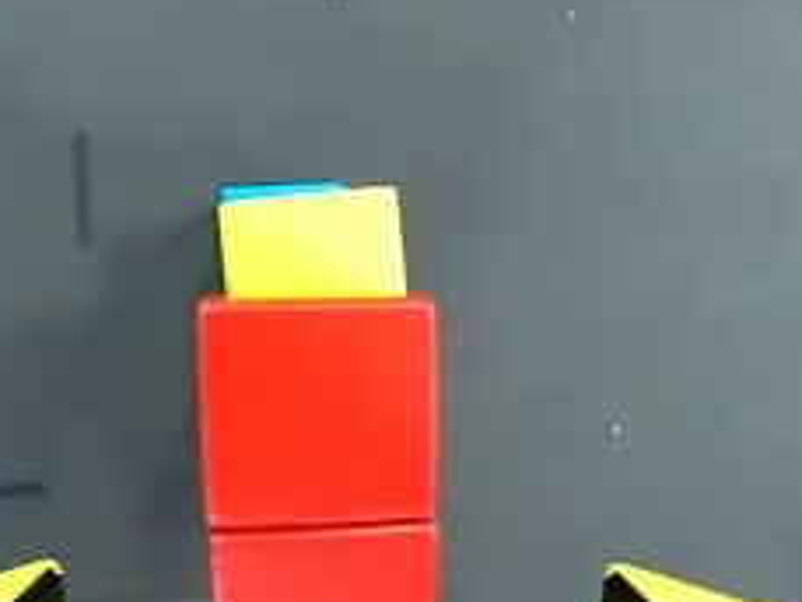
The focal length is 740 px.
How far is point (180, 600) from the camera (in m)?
0.21
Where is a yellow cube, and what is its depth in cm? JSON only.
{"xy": [306, 246], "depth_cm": 12.3}
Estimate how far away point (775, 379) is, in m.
0.23
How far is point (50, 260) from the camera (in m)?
0.20
